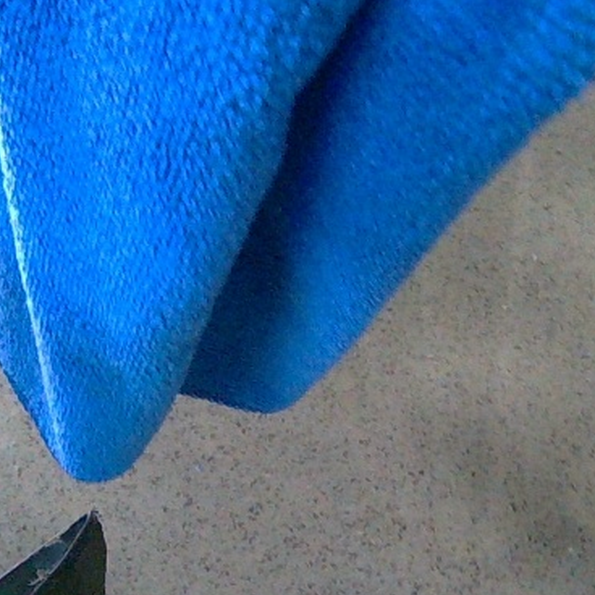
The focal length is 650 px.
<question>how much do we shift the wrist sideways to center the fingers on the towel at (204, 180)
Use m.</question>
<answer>For the towel: 0.022 m left.</answer>
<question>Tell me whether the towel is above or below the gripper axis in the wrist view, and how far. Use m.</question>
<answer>Go 0.050 m up.</answer>
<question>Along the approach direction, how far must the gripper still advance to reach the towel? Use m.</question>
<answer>The towel: 0.015 m.</answer>
